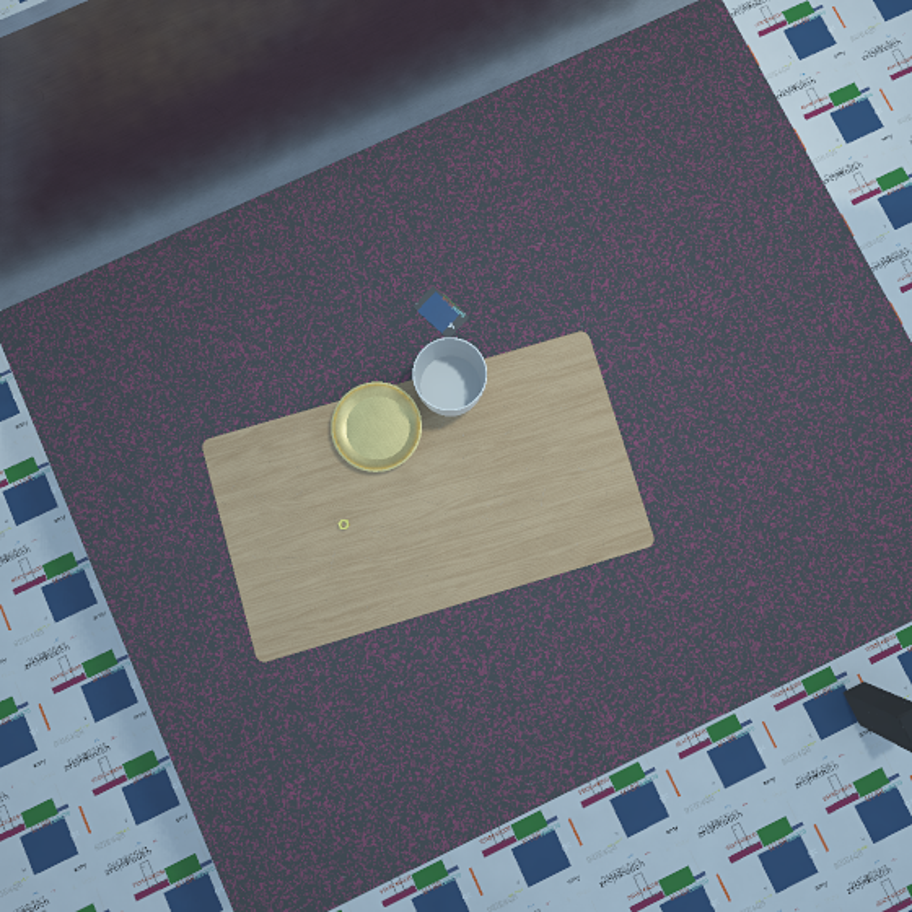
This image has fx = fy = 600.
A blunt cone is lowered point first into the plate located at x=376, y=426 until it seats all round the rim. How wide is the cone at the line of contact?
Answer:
About 0.147 meters.
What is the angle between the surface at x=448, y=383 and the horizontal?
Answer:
About 0°.
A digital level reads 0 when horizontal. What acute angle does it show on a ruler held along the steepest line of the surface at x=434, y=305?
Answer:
About 0°.
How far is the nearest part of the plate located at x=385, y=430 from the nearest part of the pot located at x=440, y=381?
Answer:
About 0.012 meters.
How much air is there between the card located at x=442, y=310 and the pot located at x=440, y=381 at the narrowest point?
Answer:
About 0.031 meters.
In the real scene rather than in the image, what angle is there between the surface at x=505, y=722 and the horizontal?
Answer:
About 0°.
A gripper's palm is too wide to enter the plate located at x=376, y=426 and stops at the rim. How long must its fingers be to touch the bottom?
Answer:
About 0.016 meters.
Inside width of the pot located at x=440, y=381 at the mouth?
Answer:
About 0.114 meters.
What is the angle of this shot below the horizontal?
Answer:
About 85°.
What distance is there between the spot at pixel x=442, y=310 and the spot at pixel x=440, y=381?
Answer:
About 0.129 meters.
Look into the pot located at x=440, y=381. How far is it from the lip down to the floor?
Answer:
About 0.087 meters.
